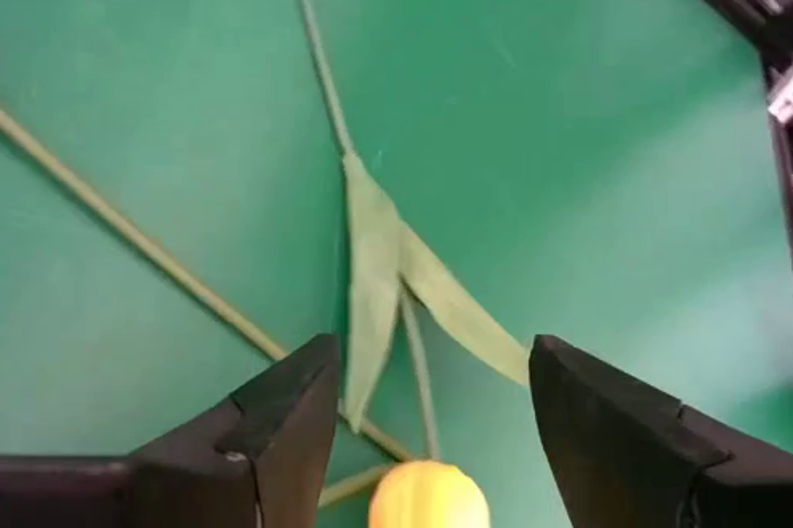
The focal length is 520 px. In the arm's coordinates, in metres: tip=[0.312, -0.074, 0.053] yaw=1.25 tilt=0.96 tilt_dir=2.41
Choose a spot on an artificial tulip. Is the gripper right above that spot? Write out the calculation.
Artificial tulip: pixel (420, 511)
Going straight down, the gripper lands at: (314, 413)
Gap right in the picture: about 0.021 m
Gap up in the picture: about -0.027 m
Picture right, in the arm's axes = (cos(yaw), sin(yaw)) = (cos(1.25), sin(1.25)) = (0.315, 0.949)
Picture up, in the arm's axes = (-sin(yaw), cos(yaw)) = (-0.949, 0.315)
Move = gap right * picture right + gap up * picture up = 0.021 * (0.315, 0.949) + (-0.027) * (-0.949, 0.315) = (0.032, 0.011) m
Target = tip + move = (0.312, -0.074) + (0.032, 0.011) = (0.344, -0.063) m
Length of the move = sqrt(0.032^2 + 0.011^2) = 0.034 m
Lined up (within 0.02 m)? 0.034 >= 0.02, so no
